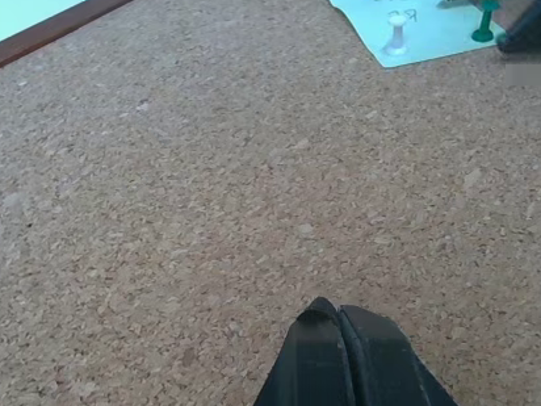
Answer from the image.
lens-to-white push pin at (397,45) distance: 18.5 cm
